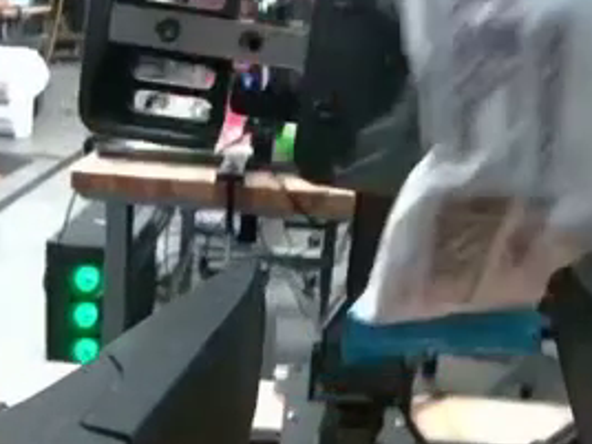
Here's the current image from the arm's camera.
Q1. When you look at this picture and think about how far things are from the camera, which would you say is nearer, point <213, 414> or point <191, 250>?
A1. Looks like point <213, 414>.

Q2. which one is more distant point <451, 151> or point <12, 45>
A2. The farther one is point <12, 45>.

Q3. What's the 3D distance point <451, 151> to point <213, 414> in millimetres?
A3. Looks like 46 millimetres.

